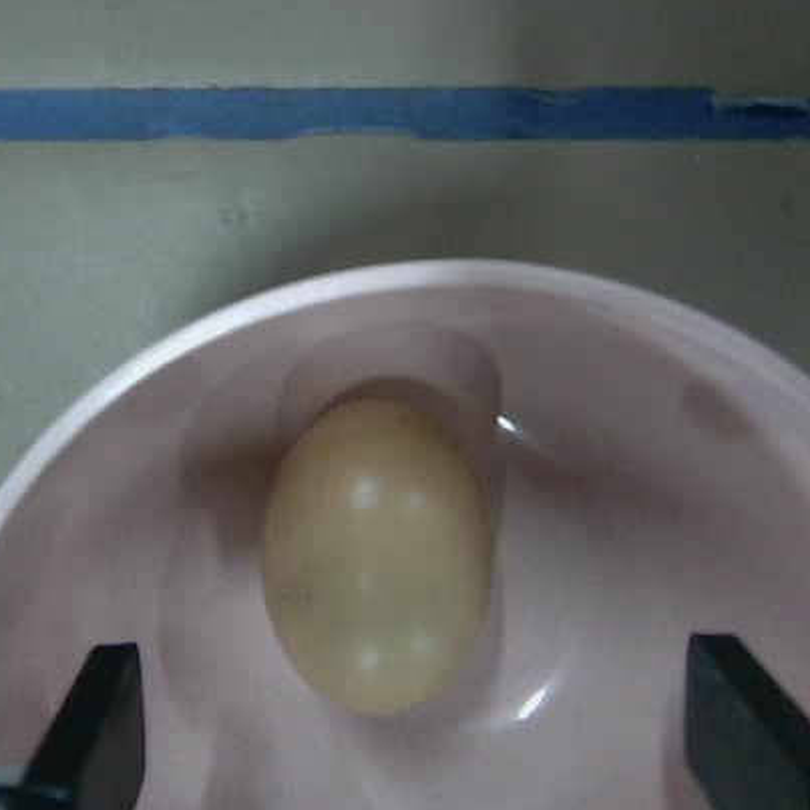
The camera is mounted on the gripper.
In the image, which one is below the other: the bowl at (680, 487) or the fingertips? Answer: The fingertips.
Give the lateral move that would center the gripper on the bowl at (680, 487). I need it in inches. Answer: Right 1.9 in.
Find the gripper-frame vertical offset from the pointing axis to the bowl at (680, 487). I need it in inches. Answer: Up 1.2 in.
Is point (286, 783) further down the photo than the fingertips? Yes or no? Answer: Yes.
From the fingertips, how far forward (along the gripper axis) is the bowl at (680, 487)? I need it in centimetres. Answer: About 0.8 cm.
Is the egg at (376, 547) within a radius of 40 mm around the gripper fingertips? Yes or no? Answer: Yes.
